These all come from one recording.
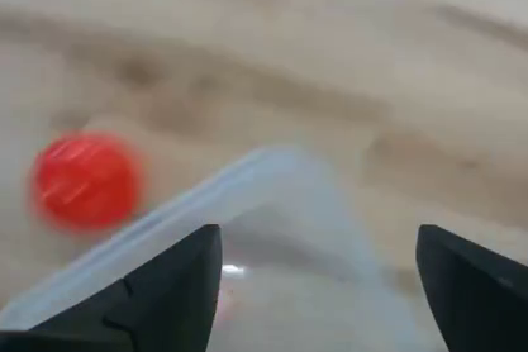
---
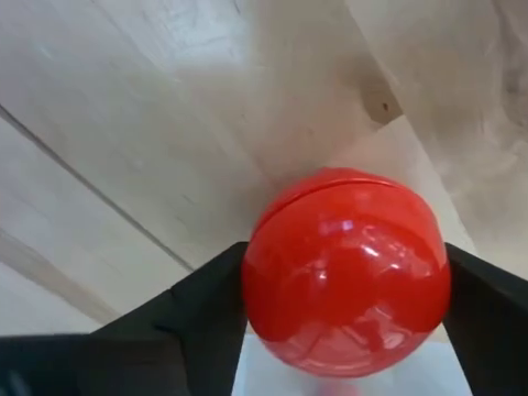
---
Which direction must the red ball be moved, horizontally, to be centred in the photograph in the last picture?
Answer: left
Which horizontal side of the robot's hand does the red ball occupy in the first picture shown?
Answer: left
